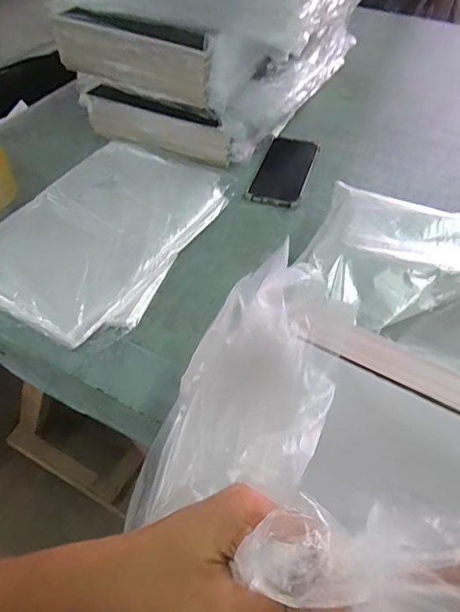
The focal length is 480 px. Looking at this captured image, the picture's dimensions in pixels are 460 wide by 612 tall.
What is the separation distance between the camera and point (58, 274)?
1.872 feet

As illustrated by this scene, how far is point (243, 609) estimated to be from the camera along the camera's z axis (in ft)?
0.64

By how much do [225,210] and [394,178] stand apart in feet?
0.91

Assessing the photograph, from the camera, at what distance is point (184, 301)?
1.926ft

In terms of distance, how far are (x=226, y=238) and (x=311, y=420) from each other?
0.42 meters

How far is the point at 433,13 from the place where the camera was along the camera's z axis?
6.537 ft

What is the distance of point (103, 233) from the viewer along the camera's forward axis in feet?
2.03

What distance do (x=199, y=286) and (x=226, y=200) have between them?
0.17 metres

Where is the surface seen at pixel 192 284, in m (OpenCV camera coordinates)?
(-0.048, -0.028, 0.605)

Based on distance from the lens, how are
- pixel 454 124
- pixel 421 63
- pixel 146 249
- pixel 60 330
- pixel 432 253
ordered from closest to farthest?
pixel 432 253 → pixel 60 330 → pixel 146 249 → pixel 454 124 → pixel 421 63

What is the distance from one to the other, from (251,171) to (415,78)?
55.9 cm

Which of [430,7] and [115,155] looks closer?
[115,155]

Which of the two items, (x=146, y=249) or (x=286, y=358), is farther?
(x=146, y=249)

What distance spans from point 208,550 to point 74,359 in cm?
35.9

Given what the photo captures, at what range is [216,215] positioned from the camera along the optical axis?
0.69 metres

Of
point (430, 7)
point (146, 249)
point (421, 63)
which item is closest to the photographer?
point (146, 249)

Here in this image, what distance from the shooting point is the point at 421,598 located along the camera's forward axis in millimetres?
197

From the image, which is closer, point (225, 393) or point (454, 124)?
point (225, 393)

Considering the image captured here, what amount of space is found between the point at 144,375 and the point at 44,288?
0.17 meters

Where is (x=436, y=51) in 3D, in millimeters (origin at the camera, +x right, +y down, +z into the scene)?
(512, -629, 1216)

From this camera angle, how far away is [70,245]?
602 millimetres

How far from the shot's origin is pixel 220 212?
69.1 centimetres

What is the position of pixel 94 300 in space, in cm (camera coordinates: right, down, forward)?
(-15.9, -0.7, 55.4)
